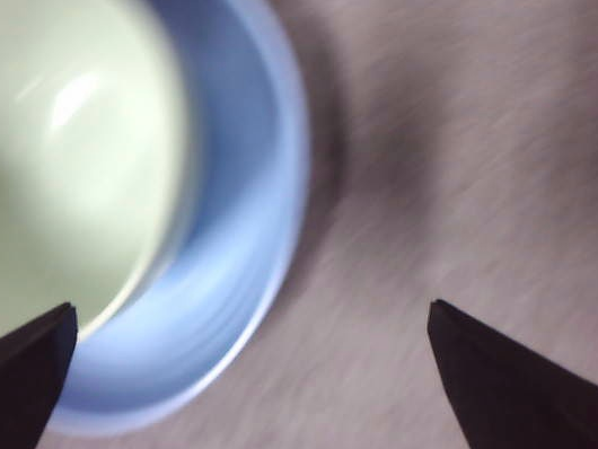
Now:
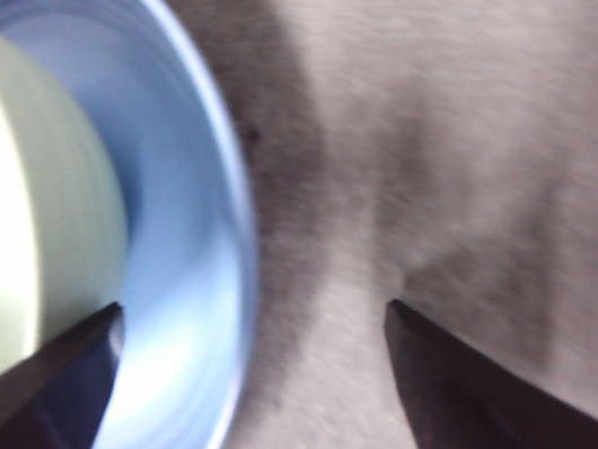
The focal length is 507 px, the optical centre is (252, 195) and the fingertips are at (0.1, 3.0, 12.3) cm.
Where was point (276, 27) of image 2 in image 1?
[312, 19]
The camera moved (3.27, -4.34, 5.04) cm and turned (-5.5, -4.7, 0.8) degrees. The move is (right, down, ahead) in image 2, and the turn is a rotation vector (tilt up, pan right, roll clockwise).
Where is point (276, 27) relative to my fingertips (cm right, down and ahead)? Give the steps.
In image 1: (312, 19)
Lens distortion: small
Corrected for the turn = (312, 19) rotated by (5.5, 4.7, -0.8) degrees = (355, -42)
Parallax in x = 355 − 276 = 79 px
Pixels from centre = 355 − 252 = 103 px
Depth = (focal length × move right − pixels from centre × move ahead) ÷ parallax = (507 × 3.27 − 103 × 5.04) ÷ 79 = (1657.89 − 519.12) ÷ 79 = 1138.77 ÷ 79 = 14.4 cm
Right of the camera = (x − centre x) × depth ÷ focal length = (276 − 252) × 14.4 ÷ 507 = 0.7 cm
Down from the camera = (y − centre y) × depth ÷ focal length = (27 − 195) × 14.4 ÷ 507 = -4.8 cm
Offset = (right, down, depth) − fingertips = (0.7, -4.8, 14.4) − (0.1, 3.0, 12.3) = (0.6, -7.8, 2.1) cm
Between the fingers? no
